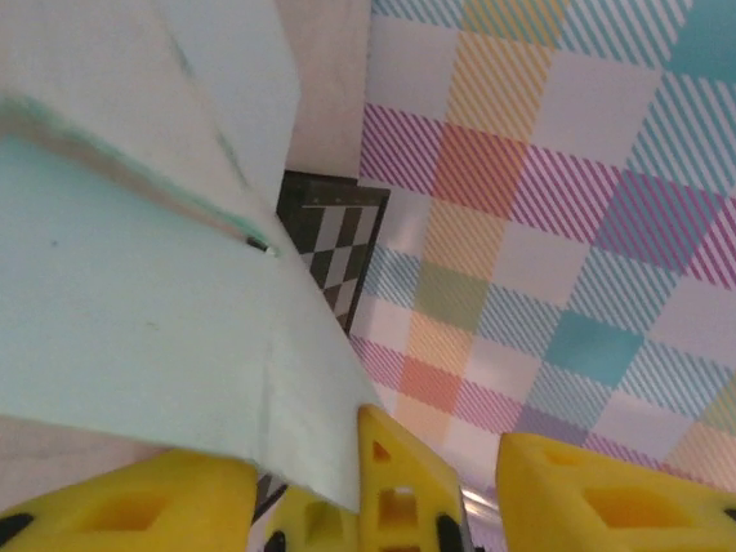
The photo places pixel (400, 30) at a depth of 474 mm.
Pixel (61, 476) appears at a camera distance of 311 mm.
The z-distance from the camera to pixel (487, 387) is 695 mm.
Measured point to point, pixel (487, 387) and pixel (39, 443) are 541 mm apart.
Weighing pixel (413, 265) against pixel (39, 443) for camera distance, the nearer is pixel (39, 443).
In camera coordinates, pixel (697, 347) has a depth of 523 mm.
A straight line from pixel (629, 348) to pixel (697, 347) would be 65 mm long.
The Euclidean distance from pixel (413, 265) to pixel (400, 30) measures 269 mm.
